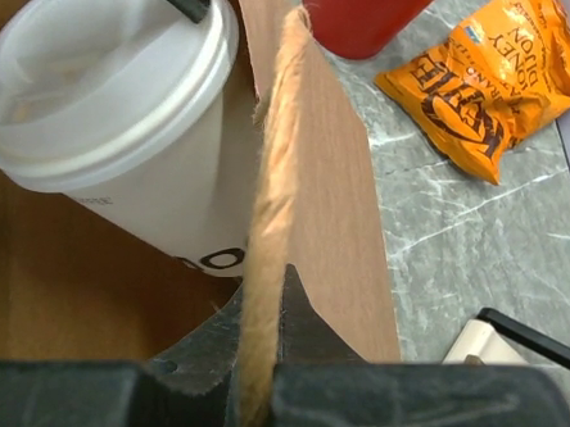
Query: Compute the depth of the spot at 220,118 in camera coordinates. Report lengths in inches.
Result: The depth is 6.1 in.
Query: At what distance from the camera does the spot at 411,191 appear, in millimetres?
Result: The depth is 529 mm.
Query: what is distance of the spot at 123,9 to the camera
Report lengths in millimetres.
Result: The camera is 149 mm from the spot at 123,9.
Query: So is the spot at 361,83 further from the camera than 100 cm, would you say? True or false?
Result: false
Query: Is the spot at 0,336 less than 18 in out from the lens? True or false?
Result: true
